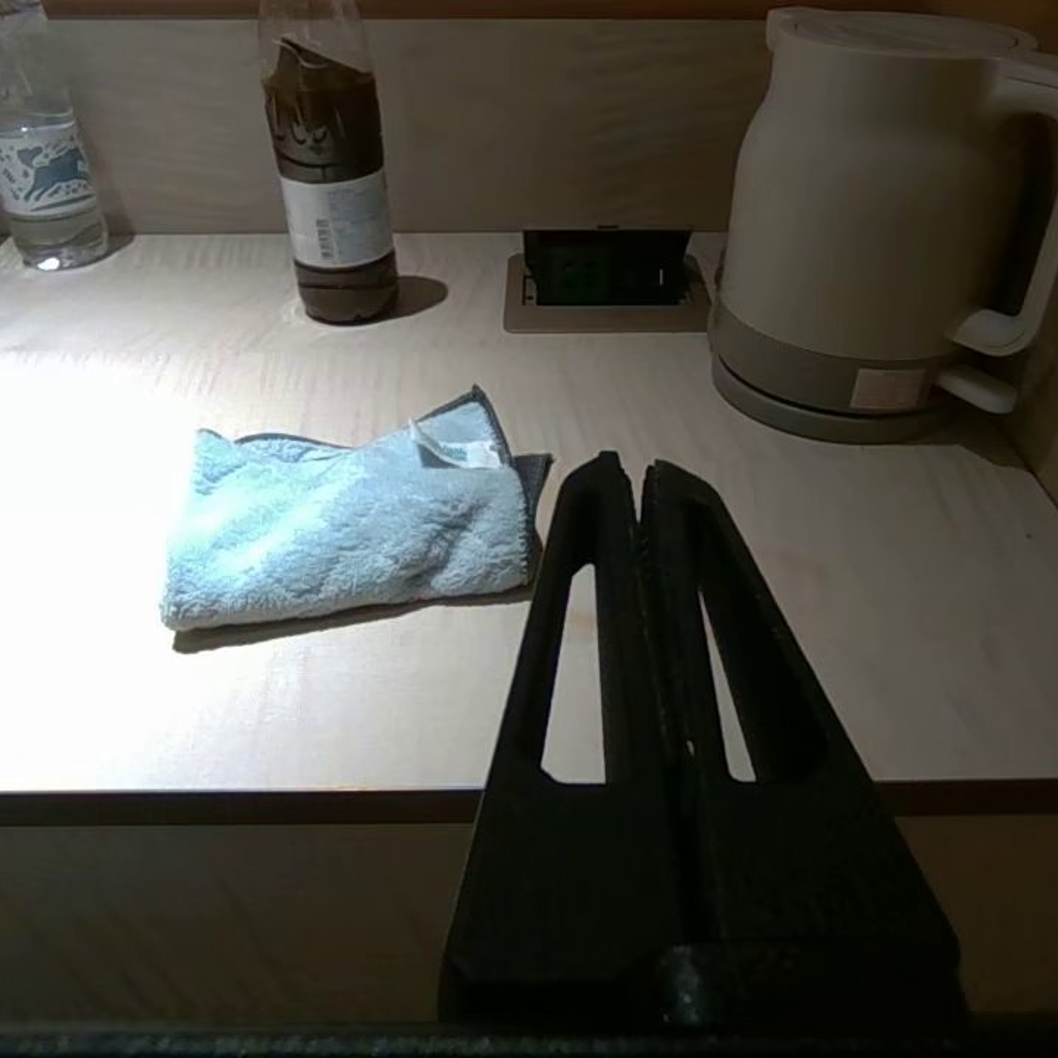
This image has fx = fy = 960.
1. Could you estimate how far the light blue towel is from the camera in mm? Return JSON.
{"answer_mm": 397}
